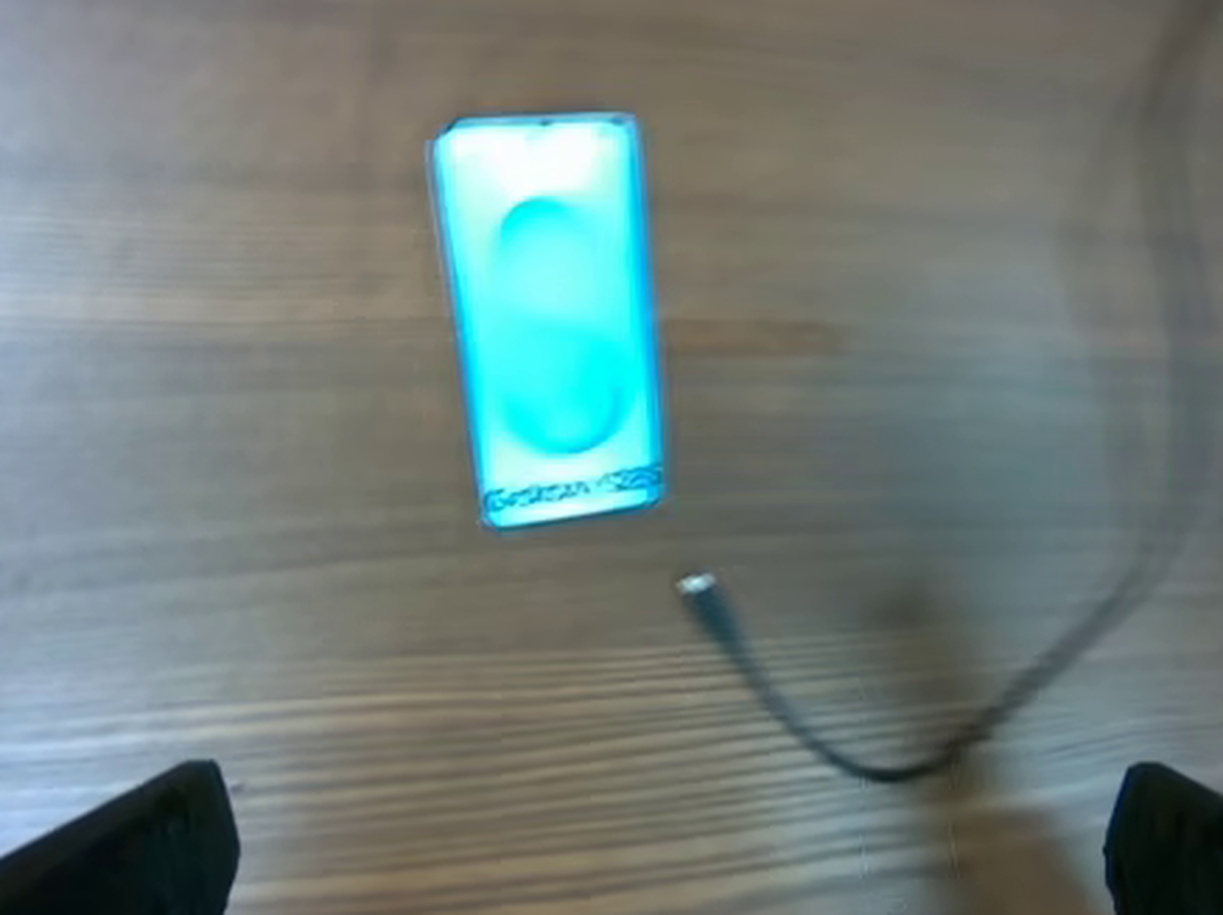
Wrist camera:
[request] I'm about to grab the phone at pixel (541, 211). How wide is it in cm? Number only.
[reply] 7.2
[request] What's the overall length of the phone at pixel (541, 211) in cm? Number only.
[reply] 14.4
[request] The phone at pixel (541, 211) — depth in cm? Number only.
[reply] 32.0
